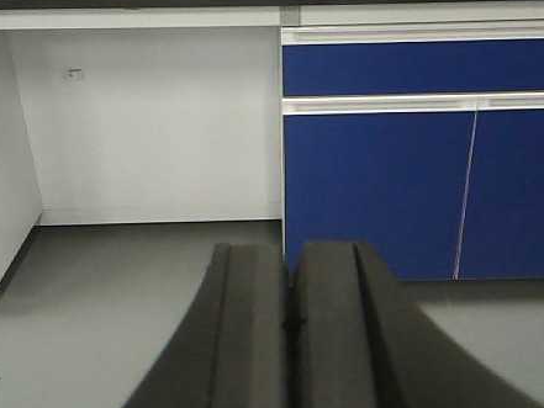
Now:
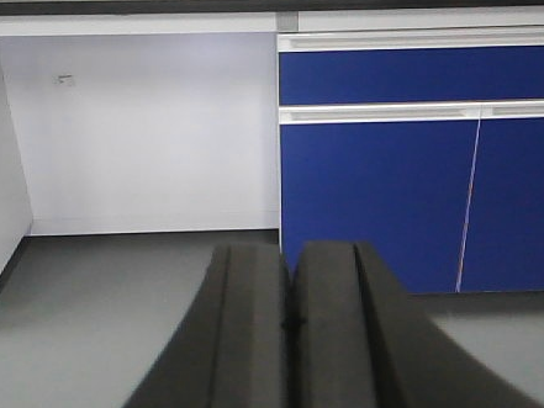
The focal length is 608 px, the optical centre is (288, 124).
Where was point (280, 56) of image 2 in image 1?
[284, 48]
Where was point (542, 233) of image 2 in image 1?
[537, 222]
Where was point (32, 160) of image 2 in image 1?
[42, 152]
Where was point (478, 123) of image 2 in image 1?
[474, 115]
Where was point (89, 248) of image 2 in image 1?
[97, 238]
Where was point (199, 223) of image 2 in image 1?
[204, 214]
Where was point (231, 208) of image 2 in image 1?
[235, 200]
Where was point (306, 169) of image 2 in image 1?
[308, 159]
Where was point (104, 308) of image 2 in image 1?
[112, 295]
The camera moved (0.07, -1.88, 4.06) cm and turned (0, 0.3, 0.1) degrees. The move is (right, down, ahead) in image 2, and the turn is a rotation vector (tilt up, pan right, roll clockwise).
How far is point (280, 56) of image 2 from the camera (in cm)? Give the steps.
Match in image 1: (284, 48)
Lens distortion: small
Corrected for the turn = (284, 48) rotated by (0, -0.3, -0.1) degrees = (281, 48)
Shift in y = 48 - 56 = -8 px, too small to triangulate
Estimated depth ≈ 111.6 cm
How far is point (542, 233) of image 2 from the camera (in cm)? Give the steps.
Match in image 1: (537, 222)
Lens distortion: small
Corrected for the turn = (537, 222) rotated by (0, -0.3, -0.1) degrees = (533, 221)
Shift in y = 221 - 233 = -12 px
Pixels from centre = 221 - 124 = 97 px
Depth = (focal length * move down - pixels from centre * move ahead) / shift = (608 * (-1.88) - 97 * 4.06) / (-12) = (-1143.04 - 393.82) / (-12) = -1536.86 / (-12) = 128.1 cm
